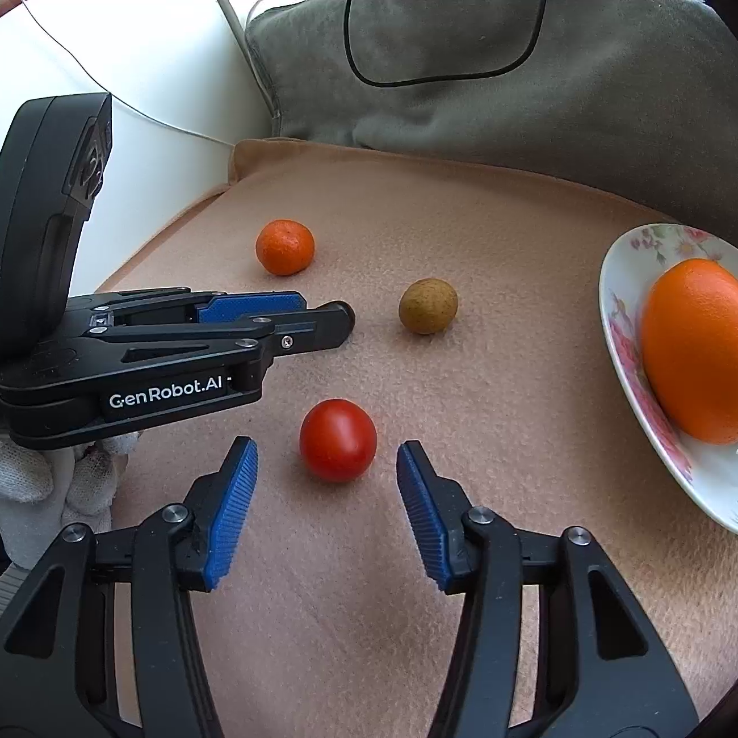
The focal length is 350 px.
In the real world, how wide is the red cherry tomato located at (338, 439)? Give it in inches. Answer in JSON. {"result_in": 1.2}
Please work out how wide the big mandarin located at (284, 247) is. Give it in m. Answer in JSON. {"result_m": 0.040}
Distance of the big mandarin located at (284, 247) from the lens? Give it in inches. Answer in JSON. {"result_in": 8.8}
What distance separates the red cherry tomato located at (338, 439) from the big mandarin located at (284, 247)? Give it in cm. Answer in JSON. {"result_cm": 14.5}
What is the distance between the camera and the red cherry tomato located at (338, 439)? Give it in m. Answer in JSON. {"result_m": 0.125}
